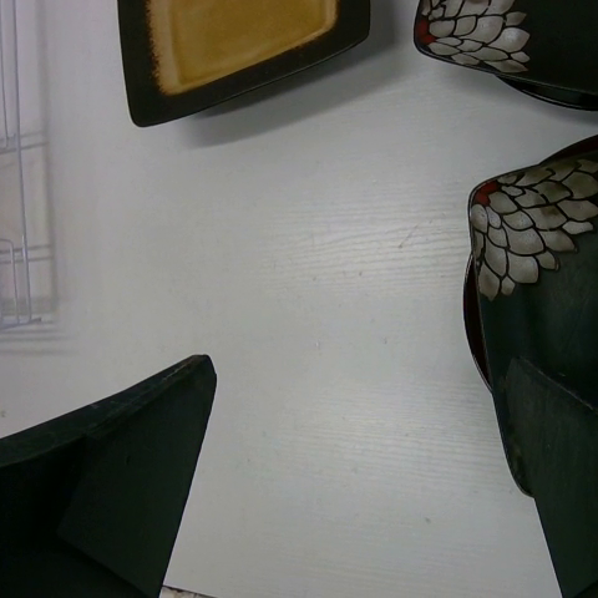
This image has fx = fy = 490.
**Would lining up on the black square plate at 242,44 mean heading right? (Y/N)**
N

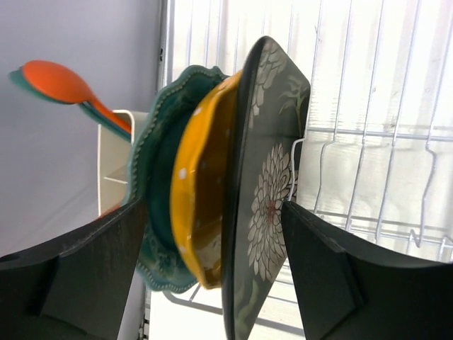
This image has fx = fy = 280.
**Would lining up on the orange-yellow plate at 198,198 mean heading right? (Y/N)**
N

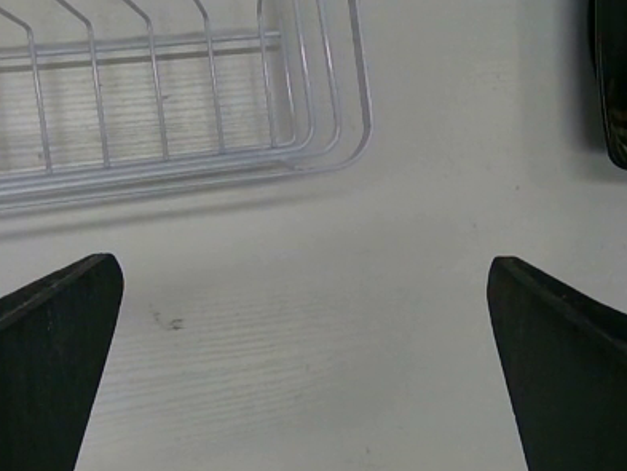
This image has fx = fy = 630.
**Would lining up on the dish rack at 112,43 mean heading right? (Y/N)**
N

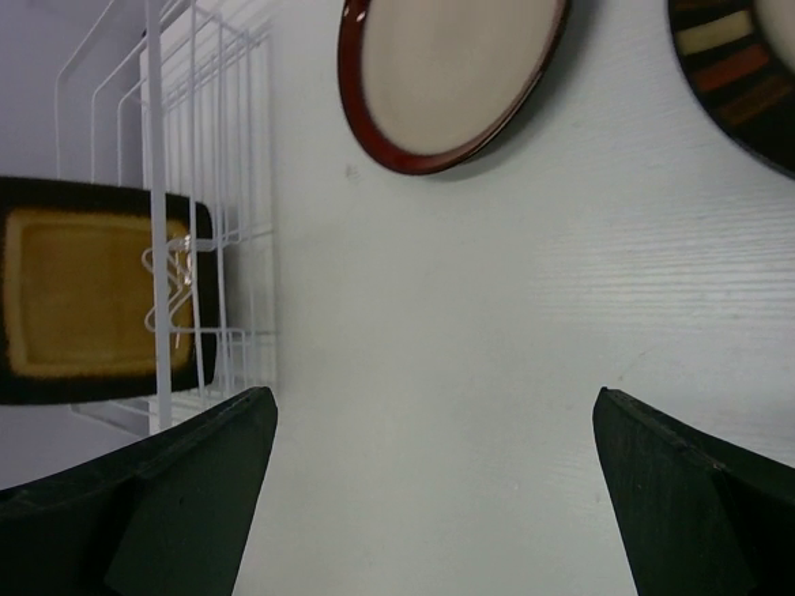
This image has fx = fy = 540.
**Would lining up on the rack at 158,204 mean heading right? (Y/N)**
N

